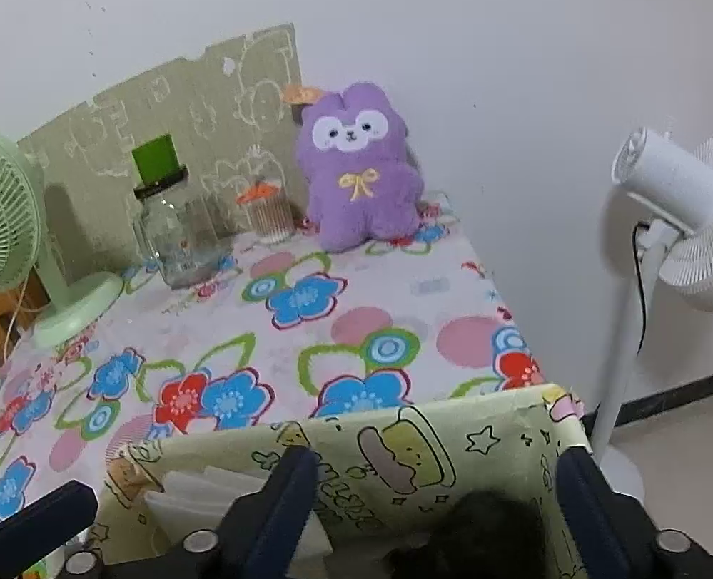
- From where this photo was taken, how far away is point 94,490?
- 28.3 centimetres
- How far back from the lens is point 653,349?
- 84.8 centimetres
- Judging from the image, how far is point 337,242 from point 189,137?
- 29.4 centimetres
- Of the two, point 189,137 and point 682,201, which one is farther back?
- Point 189,137
